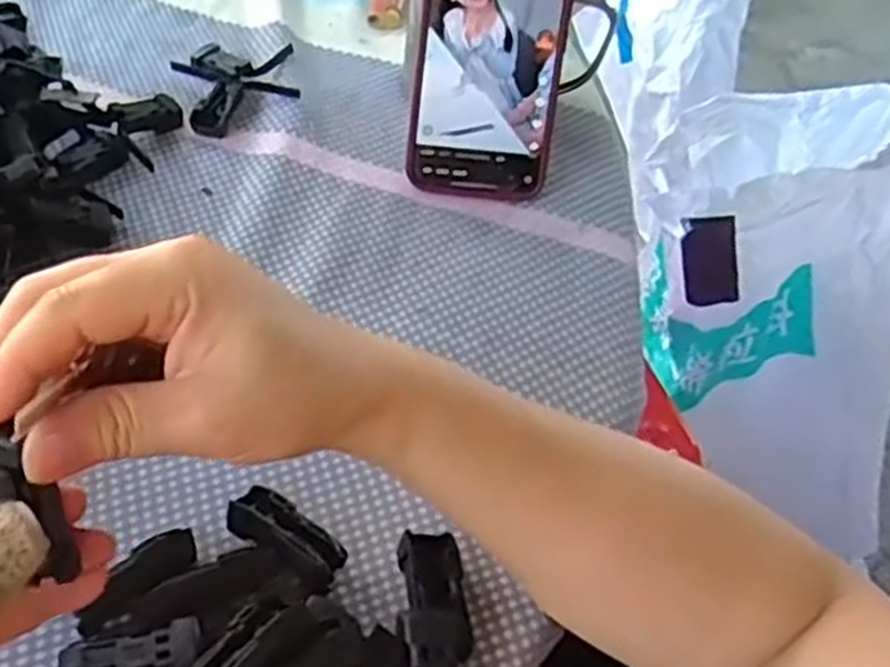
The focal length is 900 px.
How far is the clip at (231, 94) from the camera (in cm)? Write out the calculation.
Endpoints: (171, 62), (284, 62)
Actual size ≈ 6.8 cm
Apparent size = 284 - 171 = 113 px
Depth = focal length * actual size / apparent size = 900 * 6.8 / 113 = 54.2 cm
